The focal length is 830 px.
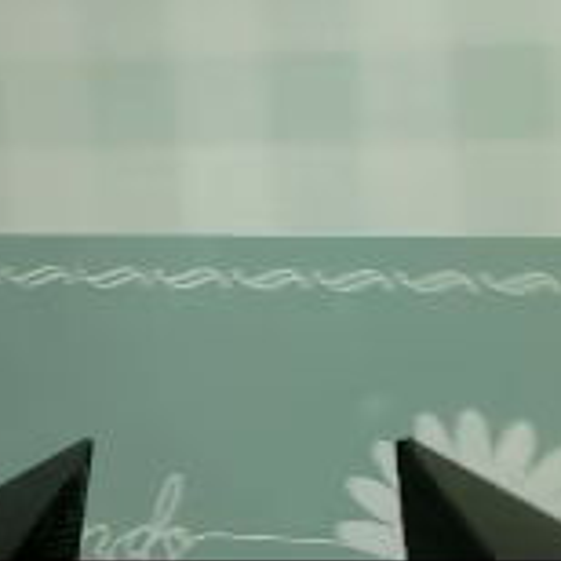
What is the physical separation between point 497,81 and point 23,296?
231mm

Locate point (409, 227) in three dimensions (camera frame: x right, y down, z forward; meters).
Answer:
(0.056, -0.023, 0.369)

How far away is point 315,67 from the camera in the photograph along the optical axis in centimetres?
37.2

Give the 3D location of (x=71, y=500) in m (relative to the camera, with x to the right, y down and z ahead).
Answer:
(-0.044, 0.046, 0.173)

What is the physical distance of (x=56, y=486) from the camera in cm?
16.3

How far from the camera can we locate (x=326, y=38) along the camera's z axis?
372 millimetres

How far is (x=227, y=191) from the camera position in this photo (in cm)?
37.4

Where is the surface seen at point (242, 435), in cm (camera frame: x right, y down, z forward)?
(-1.7, 6.9, 37.1)

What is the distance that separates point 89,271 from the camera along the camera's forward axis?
0.377 meters

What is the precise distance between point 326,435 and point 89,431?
10.7 centimetres

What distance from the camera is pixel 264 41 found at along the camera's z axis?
373 mm

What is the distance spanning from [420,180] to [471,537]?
23.6 centimetres

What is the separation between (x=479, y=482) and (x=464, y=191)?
219 mm

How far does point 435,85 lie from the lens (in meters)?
0.369

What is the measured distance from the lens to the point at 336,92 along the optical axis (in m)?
0.371

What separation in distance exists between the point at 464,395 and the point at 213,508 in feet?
0.399

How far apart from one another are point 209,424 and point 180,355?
3.4 centimetres

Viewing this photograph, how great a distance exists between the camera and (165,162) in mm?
375
